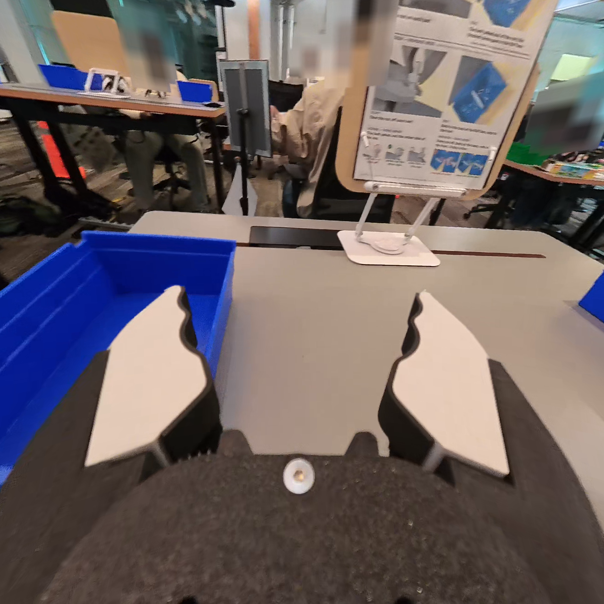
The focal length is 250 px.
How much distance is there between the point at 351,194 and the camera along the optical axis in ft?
4.296

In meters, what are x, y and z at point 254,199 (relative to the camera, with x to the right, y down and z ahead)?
(-0.350, -0.751, 1.863)

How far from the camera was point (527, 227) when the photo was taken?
2.700 m

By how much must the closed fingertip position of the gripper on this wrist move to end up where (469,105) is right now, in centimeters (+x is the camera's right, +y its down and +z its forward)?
(29.6, -33.6, 30.3)

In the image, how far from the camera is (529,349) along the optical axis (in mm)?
410

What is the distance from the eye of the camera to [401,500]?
0.153ft

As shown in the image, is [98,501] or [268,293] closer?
[98,501]

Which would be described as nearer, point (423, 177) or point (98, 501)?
point (98, 501)

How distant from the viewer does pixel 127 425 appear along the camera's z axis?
0.200 feet

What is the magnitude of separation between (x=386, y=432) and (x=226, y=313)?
0.319 m

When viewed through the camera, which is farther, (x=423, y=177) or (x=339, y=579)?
(x=423, y=177)

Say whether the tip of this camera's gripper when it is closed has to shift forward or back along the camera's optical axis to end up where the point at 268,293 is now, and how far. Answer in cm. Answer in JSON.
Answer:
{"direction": "forward", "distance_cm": 31.3}

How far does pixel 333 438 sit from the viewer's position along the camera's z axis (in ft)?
0.906

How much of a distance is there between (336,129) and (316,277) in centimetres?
91.6

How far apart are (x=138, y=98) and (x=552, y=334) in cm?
220.1

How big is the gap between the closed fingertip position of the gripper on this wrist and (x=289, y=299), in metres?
0.306

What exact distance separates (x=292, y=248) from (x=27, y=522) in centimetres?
59.0

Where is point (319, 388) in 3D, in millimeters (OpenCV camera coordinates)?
(22, 109, 321)

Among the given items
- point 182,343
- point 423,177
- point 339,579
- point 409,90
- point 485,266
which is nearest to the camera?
point 339,579

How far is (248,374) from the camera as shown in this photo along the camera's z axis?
0.326 m

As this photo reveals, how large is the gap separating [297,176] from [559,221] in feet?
10.603

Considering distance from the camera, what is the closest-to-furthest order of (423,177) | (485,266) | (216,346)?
(216,346)
(423,177)
(485,266)

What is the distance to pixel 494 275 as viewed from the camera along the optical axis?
1.919 ft

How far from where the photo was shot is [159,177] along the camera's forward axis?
3037 millimetres

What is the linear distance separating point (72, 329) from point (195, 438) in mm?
373

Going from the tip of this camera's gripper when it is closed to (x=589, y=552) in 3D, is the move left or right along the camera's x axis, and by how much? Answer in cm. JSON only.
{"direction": "right", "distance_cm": 5.1}

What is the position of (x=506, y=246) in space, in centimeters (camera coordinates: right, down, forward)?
(58.2, -15.7, 72.0)
